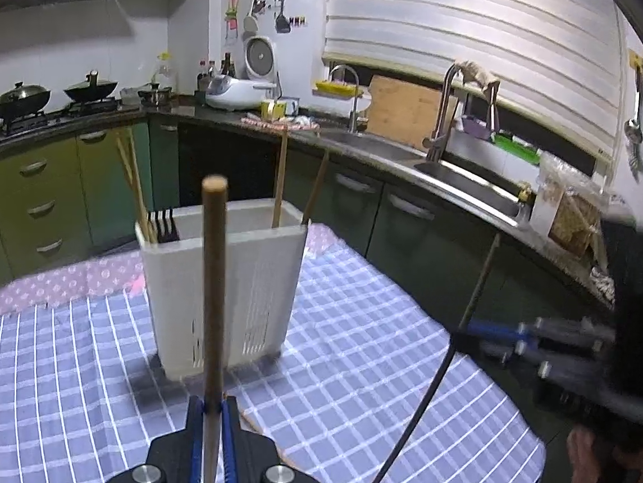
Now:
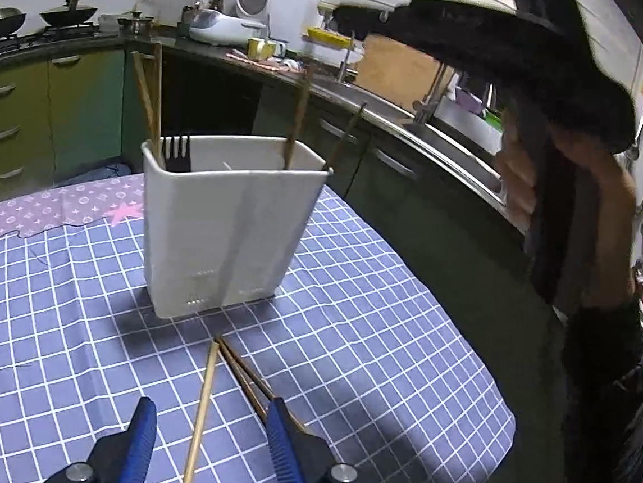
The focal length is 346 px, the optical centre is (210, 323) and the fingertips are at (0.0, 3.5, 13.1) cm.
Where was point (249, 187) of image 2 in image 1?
[235, 253]
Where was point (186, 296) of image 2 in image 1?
[191, 357]
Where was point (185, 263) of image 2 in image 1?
[184, 327]
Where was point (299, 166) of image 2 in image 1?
[285, 229]
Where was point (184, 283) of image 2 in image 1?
[187, 345]
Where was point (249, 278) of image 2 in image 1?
[249, 337]
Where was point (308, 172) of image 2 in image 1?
[284, 235]
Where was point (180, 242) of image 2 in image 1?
[177, 309]
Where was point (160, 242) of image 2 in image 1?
[160, 309]
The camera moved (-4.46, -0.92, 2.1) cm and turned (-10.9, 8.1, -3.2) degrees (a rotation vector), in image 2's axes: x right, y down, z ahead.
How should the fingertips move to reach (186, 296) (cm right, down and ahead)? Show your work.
Match in image 1: (191, 357)
Lens distortion: small
With the camera's turn undone = (191, 357) rotated by (10.9, -8.1, 3.2) degrees = (141, 288)
Shift in x = 141 - 186 = -45 px
Pixels from centre = 141 - 210 = -69 px
Depth = (focal length · move right - pixels from centre · move ahead) / shift = (346 · (-4.46) - (-69) · 2.1) / (-45) = (-1543.16 - (-144.9)) / (-45) = -1398.26 / (-45) = 31.1 cm
Right of the camera = (x - centre x) · depth / focal length = (186 - 210) · 31.1 / 346 = -2.2 cm
Down from the camera = (y - centre y) · depth / focal length = (296 - 323) · 31.1 / 346 = -2.4 cm
Offset = (right, down, depth) - fingertips = (-2.2, -2.4, 31.1) - (0.0, 3.5, 13.1) = (-2.2, -5.9, 18.0) cm
Would the fingertips close on that exact spot? no
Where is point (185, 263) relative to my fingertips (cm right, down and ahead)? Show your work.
Match in image 1: (184, 327)
Lens distortion: small
With the camera's turn undone = (184, 327) rotated by (10.9, -8.1, 3.2) degrees = (135, 257)
Shift in x = 135 - 185 = -50 px
Pixels from centre = 135 - 210 = -75 px
Depth = (focal length · move right - pixels from centre · move ahead) / shift = (346 · (-4.46) - (-75) · 2.1) / (-50) = (-1543.16 - (-157.5)) / (-50) = -1385.66 / (-50) = 27.7 cm
Right of the camera = (x - centre x) · depth / focal length = (185 - 210) · 27.7 / 346 = -2.0 cm
Down from the camera = (y - centre y) · depth / focal length = (263 - 323) · 27.7 / 346 = -4.8 cm
Offset = (right, down, depth) - fingertips = (-2.0, -4.8, 27.7) - (0.0, 3.5, 13.1) = (-2.0, -8.3, 14.6) cm
Would the fingertips close on that exact spot? no
